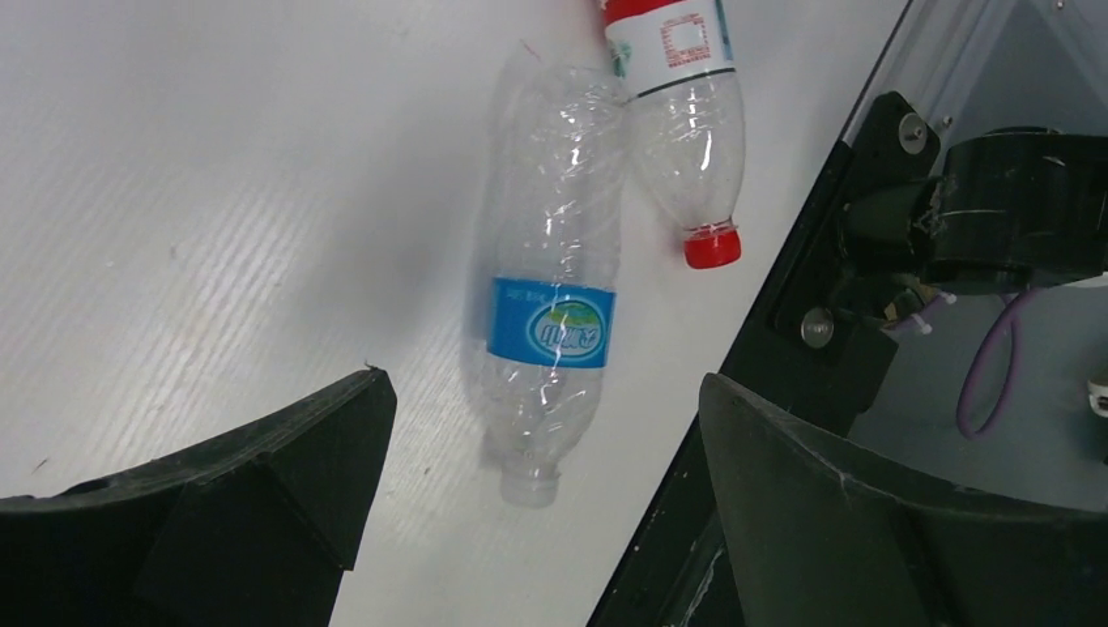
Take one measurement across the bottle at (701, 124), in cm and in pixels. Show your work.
Real span ≈ 5.9 cm
Opposite edges: (632, 139), (742, 116)
Span in the image = √((742 − 632)² + (139 − 116)²) = 112 px
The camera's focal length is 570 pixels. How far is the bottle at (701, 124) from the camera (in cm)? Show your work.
Depth = focal length × real span / span in the image = 570 × 5.9 / 112 = 30.0 cm
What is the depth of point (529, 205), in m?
0.322
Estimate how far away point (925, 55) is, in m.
0.425
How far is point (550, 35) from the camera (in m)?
0.315
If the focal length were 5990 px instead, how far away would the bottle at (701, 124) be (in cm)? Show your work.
Depth = focal length × real span / span in the image = 5990 × 5.9 / 112 = 315.5 cm
